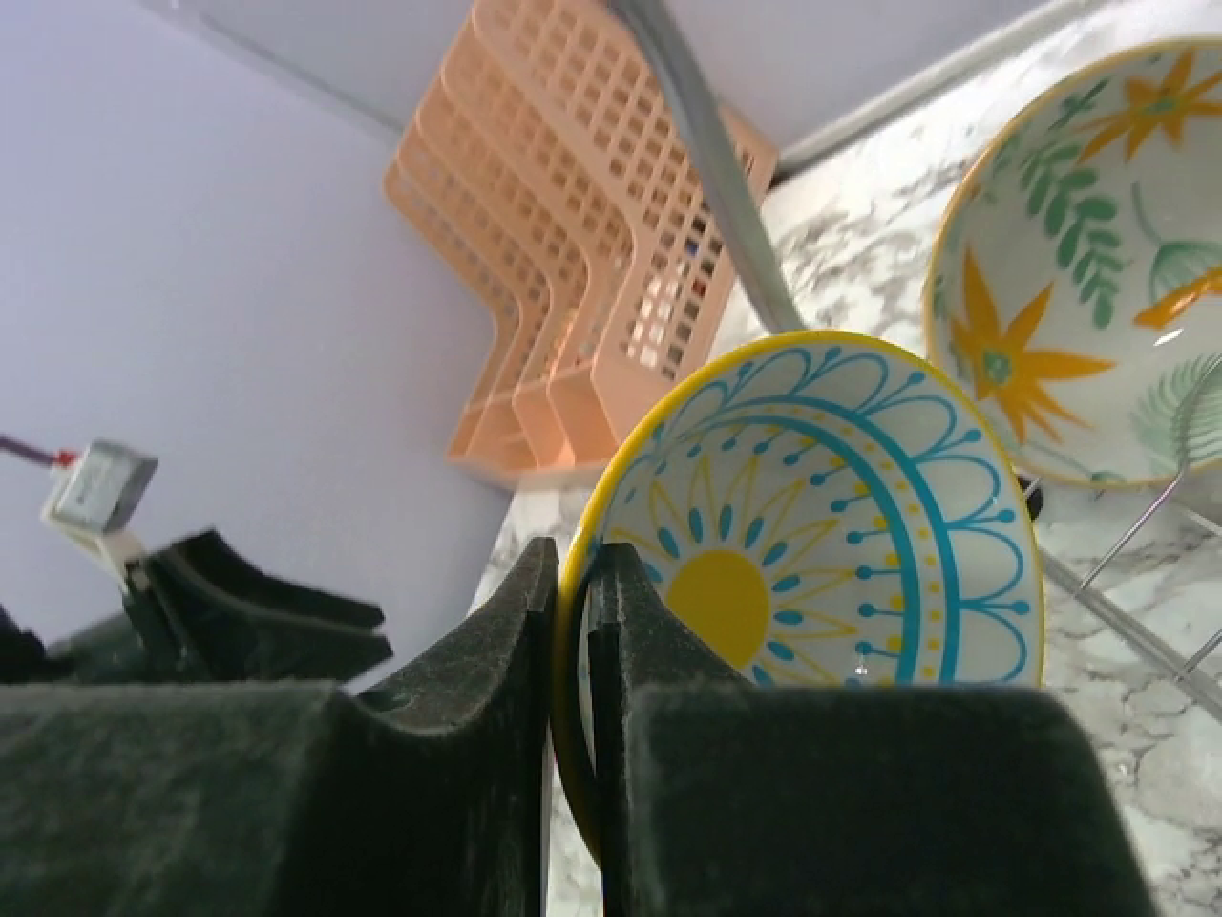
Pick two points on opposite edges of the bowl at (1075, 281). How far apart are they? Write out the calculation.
Real size ≈ 11.6 cm
Opposite edges: (1073, 77), (1073, 482)
Apparent size = 482 - 77 = 405 px
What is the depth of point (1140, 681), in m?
0.25
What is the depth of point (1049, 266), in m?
0.24
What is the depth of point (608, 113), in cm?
58.2
